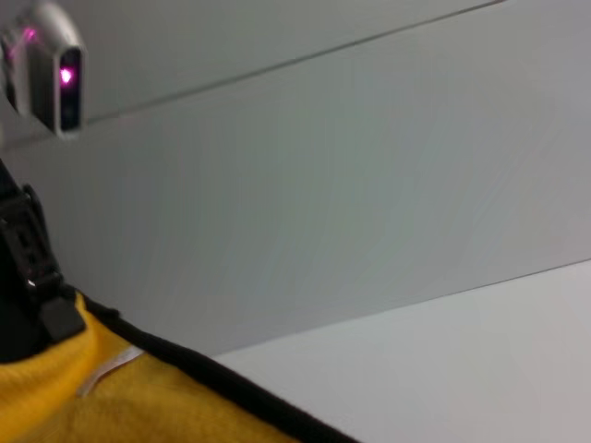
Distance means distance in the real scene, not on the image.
Q1. dist the spot at pixel 176,323 to the spot at pixel 297,246? Round it.
A1. It's about 21cm.

Q2. Which one's nearer, the spot at pixel 259,156 or the spot at pixel 176,323?
A2. The spot at pixel 259,156 is closer to the camera.

Q3. At what distance from the camera does the spot at pixel 66,152 appear? Round it.
A3. 68cm or so.

Q4. What distance is there between the spot at pixel 66,152 and the spot at pixel 267,142? Round it.
A4. 24cm or so.

Q5. What is the depth value of the spot at pixel 253,314? Round it.
A5. It's about 81cm away.

Q6. Where along the depth axis is the spot at pixel 297,246, counting from the camera? Round it.
A6. I'd say 76cm.

